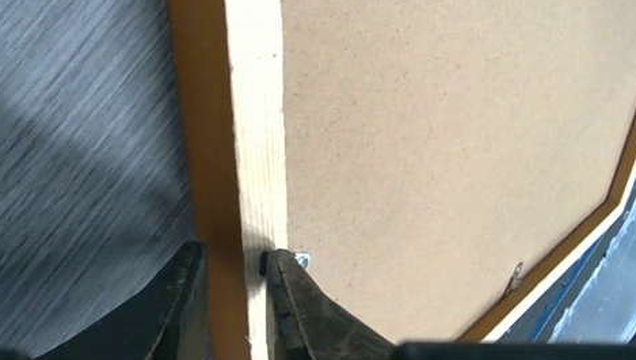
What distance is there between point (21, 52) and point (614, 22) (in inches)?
11.24

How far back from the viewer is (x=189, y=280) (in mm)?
111

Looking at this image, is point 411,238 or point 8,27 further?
point 411,238

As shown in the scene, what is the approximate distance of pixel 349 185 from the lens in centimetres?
18.4

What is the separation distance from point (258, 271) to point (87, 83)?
0.062 metres

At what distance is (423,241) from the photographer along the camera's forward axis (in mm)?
238

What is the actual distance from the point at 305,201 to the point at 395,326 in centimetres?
10.5

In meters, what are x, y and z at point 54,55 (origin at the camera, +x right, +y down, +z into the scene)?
(-0.050, -0.024, 0.105)

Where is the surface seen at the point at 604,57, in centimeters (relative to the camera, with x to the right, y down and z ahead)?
(14.0, -6.1, 31.1)

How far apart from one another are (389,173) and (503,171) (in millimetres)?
91

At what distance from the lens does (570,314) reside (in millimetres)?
532

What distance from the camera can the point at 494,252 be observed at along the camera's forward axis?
0.995ft

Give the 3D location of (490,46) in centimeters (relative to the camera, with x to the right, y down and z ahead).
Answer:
(6.0, -4.7, 21.5)

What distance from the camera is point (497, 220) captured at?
0.948 ft

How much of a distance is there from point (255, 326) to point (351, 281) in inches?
2.39

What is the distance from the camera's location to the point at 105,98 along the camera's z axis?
0.117 meters

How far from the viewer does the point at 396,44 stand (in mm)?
173

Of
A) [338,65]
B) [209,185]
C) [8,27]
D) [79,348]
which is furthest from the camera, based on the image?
[338,65]

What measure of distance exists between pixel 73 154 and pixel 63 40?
0.024 metres

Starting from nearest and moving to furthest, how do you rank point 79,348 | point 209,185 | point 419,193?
point 79,348 → point 209,185 → point 419,193

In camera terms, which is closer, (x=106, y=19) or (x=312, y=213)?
(x=106, y=19)

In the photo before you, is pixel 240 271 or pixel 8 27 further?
pixel 240 271

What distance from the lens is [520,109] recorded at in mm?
255
